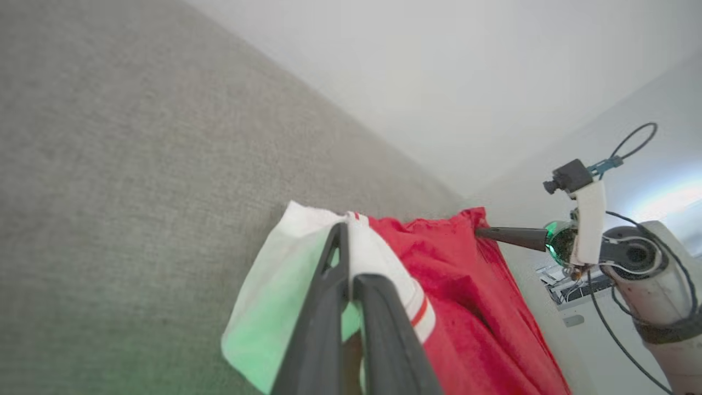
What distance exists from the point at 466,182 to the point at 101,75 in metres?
0.799

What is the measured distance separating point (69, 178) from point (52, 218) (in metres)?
0.020

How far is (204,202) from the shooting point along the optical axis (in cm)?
14.6

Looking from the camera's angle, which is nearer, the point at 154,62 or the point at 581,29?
the point at 154,62

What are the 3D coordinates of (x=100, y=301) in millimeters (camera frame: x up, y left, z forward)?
(-44, 94, 99)

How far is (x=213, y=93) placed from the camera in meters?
0.197

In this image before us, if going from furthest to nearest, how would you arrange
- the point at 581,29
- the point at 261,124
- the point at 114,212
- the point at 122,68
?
the point at 581,29 → the point at 261,124 → the point at 122,68 → the point at 114,212

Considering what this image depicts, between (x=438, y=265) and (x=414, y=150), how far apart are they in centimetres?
46.2

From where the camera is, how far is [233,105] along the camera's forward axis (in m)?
0.204

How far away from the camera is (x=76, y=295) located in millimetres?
95

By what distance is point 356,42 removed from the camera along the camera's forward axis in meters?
0.461

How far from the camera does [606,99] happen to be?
60.1 cm

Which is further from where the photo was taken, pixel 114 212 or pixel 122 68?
pixel 122 68

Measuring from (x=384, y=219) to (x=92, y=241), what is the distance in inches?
7.23

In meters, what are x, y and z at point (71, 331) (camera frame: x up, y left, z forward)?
(-0.051, 0.098, 0.089)

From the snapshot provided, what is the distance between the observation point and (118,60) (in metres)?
0.163

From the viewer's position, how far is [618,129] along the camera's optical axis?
2.172 feet

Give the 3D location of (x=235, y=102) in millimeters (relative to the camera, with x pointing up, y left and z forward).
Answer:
(64, 87, 207)

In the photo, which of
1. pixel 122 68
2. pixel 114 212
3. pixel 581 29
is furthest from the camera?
pixel 581 29

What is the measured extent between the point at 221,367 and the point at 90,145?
0.119m

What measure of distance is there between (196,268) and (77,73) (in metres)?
0.127

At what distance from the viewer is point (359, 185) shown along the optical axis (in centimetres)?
24.4

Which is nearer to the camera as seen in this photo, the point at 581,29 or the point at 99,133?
the point at 99,133
